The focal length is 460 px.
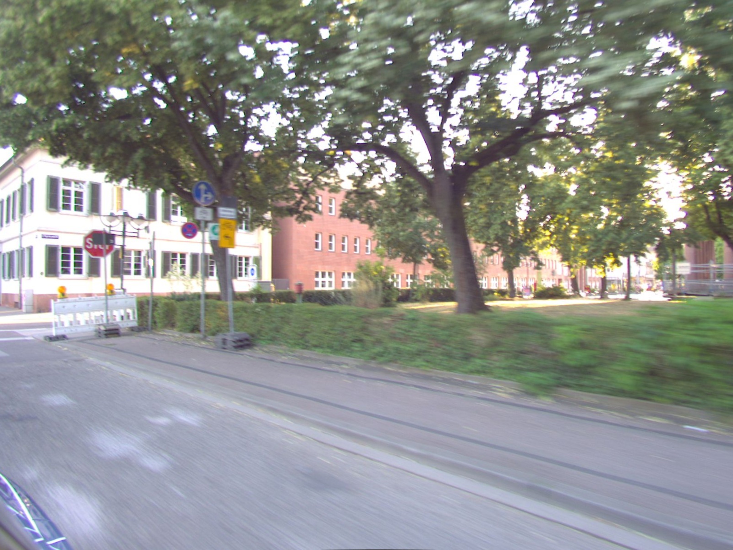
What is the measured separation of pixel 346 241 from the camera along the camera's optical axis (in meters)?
39.8

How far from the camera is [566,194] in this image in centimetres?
3125

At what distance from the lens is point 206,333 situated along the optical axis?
12.0 metres

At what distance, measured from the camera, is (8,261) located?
29.6 m

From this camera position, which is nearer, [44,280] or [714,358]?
[714,358]

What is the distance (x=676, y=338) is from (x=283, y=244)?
32991 millimetres

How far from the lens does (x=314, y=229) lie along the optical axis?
3692 cm

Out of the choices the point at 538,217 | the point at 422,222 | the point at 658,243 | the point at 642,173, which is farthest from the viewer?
the point at 538,217

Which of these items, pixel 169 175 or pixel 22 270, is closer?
pixel 169 175

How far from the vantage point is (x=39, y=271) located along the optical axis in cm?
2385

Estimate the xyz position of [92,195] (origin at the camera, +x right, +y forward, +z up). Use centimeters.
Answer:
(-1495, 2552, 422)

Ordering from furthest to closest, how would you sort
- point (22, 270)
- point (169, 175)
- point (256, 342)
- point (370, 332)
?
1. point (22, 270)
2. point (169, 175)
3. point (256, 342)
4. point (370, 332)

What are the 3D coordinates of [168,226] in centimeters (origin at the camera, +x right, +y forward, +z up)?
(-1222, 2866, 292)

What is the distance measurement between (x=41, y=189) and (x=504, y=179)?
23.0m

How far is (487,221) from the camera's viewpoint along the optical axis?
15.5 m

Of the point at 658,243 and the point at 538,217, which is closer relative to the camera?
the point at 658,243

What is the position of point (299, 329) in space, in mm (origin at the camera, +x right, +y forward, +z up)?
(-1340, 9213, -1062)

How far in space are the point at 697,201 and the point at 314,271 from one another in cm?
2622

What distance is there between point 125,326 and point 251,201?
5366mm

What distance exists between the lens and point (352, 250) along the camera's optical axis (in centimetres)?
4006

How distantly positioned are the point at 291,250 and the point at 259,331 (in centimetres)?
2551

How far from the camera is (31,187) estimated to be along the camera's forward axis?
25.9m

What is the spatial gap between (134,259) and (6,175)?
1039 cm
